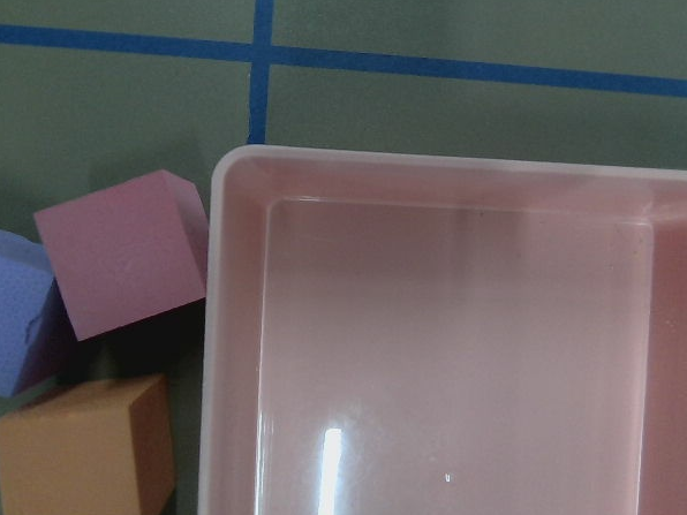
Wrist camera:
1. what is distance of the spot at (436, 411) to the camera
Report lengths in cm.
I'd estimate 30.2 cm.
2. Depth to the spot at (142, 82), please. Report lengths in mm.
288 mm from the camera.
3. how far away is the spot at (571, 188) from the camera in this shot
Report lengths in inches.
Around 8.9 in.
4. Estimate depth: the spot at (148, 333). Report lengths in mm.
About 294 mm.
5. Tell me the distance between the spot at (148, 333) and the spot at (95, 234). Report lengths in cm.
roughly 8.0 cm
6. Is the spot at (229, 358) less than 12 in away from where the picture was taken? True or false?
true
